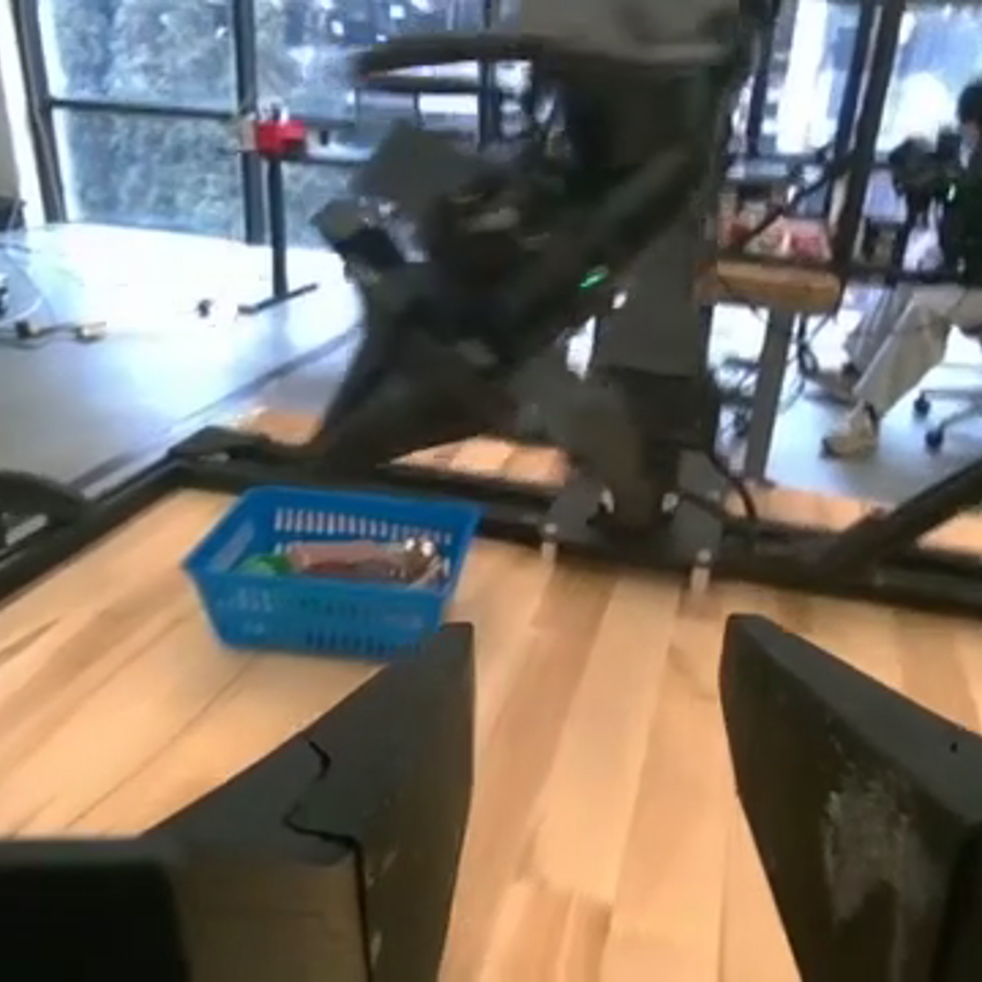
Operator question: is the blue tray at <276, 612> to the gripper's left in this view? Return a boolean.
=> True
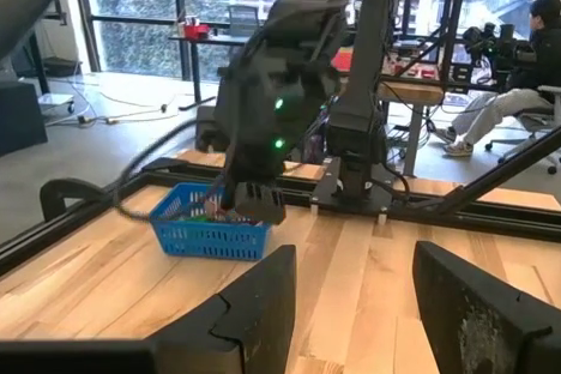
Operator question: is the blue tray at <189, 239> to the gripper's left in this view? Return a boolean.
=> True
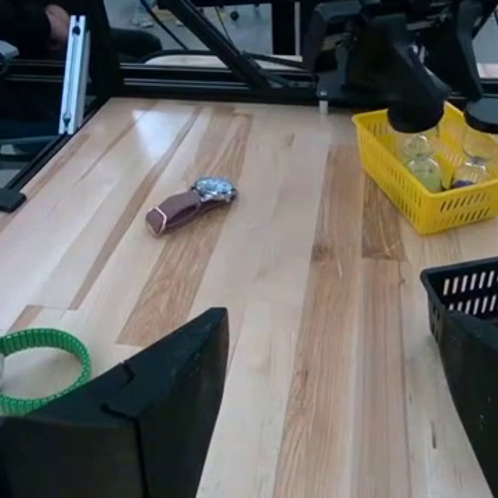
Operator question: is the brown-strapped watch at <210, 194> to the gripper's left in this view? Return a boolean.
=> True
